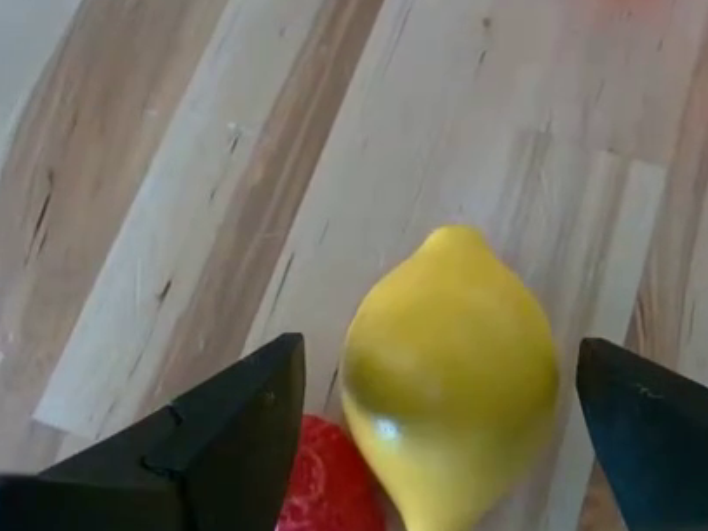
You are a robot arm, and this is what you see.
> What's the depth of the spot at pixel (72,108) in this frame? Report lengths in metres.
0.164
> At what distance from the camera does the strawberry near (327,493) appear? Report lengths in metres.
0.104
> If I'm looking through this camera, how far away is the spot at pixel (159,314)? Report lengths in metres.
0.146
